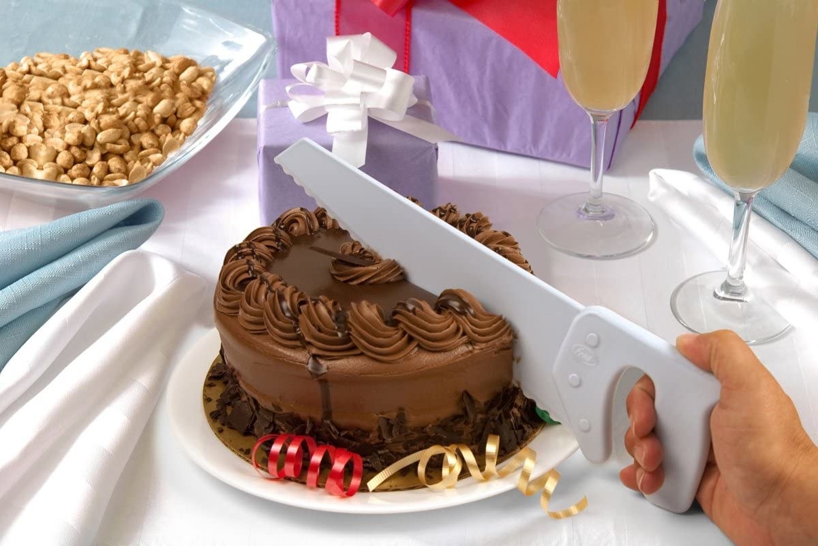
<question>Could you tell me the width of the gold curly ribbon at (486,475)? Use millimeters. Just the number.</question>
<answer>28</answer>
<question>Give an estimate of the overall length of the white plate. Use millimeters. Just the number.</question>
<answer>247</answer>
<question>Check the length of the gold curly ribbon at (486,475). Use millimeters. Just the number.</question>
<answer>131</answer>
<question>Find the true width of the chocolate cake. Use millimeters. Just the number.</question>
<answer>214</answer>
